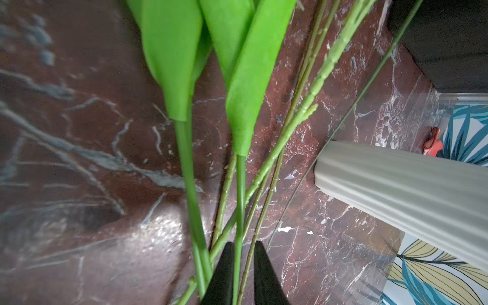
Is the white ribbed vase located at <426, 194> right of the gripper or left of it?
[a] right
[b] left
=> a
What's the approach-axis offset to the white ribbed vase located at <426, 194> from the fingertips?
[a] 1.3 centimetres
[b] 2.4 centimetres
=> b
